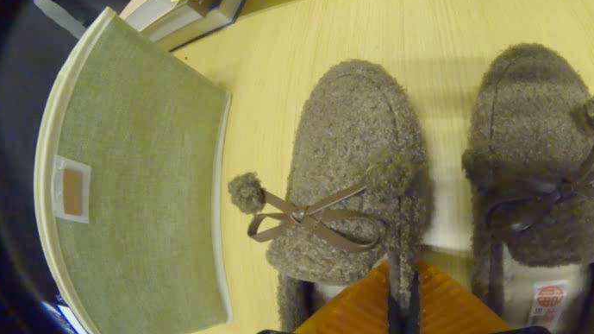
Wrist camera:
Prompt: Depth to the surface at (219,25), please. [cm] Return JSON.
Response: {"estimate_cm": 33.2}

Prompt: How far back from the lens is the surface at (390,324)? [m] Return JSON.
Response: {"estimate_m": 0.083}

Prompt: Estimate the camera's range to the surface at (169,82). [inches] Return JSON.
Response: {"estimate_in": 8.3}

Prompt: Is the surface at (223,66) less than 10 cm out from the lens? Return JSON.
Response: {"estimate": false}

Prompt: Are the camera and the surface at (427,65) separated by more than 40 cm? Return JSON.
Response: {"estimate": false}

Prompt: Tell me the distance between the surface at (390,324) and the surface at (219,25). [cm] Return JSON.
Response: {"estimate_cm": 40.7}

